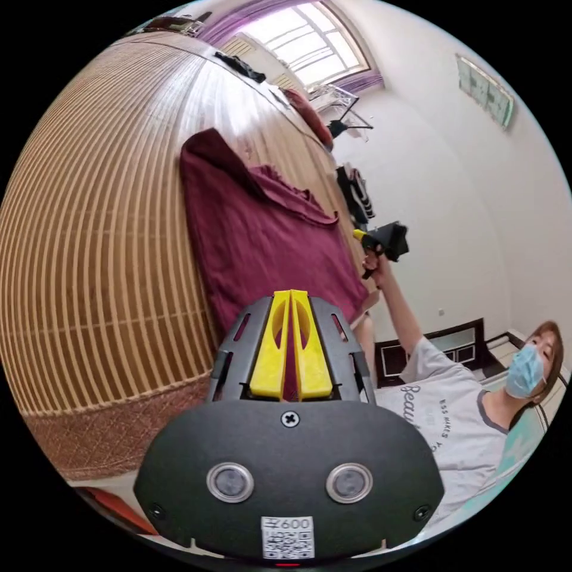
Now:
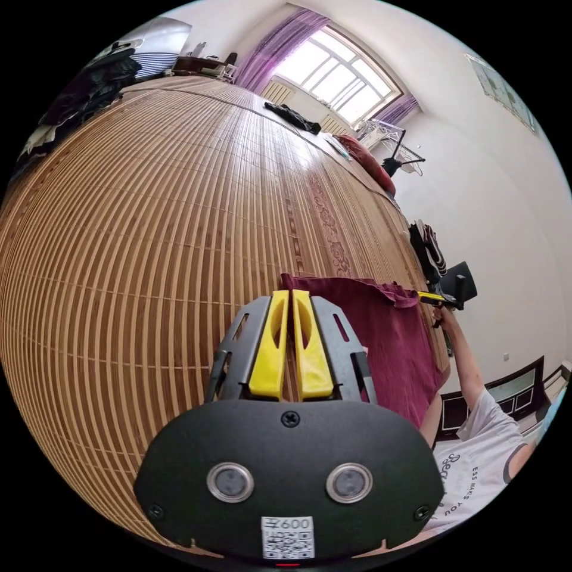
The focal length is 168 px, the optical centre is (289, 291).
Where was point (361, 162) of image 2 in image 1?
[300, 111]
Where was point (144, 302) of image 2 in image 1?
out of view
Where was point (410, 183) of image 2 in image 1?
[353, 147]
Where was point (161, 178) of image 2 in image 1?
out of view
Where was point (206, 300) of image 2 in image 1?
[111, 148]
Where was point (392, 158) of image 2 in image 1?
[340, 121]
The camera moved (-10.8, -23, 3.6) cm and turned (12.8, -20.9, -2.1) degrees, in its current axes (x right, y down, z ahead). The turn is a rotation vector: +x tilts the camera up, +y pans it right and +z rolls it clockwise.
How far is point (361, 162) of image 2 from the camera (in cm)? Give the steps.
Same point in image 1: (300, 111)
Lens distortion: too large to triangulate
Depth by eye ≈ 151.0 cm
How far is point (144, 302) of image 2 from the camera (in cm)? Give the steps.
Same point in image 1: out of view, so can't triangulate
Depth by eye ≈ 17.4 cm
